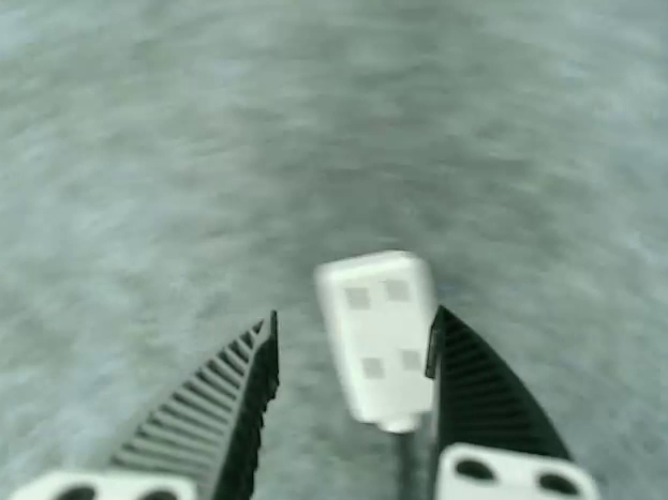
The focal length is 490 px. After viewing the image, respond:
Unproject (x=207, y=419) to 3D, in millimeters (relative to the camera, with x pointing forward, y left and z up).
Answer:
(86, 22, -30)

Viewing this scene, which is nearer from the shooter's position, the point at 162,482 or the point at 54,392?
the point at 162,482

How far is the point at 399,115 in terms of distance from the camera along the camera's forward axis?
12.6 cm

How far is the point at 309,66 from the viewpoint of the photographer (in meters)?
0.12

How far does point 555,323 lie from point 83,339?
0.13 meters

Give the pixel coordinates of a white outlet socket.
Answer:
[377,336]

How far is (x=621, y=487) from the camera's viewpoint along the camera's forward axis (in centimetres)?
16.5

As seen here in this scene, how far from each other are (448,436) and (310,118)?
0.08 meters

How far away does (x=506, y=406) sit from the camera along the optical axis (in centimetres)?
9.5

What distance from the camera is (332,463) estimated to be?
15.2 cm

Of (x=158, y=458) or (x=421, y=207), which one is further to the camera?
(x=421, y=207)

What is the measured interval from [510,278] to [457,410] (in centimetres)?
5.7

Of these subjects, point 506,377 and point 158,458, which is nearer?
point 158,458

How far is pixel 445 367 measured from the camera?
0.11 metres

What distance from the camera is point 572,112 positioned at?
126 millimetres

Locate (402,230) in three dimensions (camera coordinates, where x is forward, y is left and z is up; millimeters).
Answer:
(133, -19, 5)

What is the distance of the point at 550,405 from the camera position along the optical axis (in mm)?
152
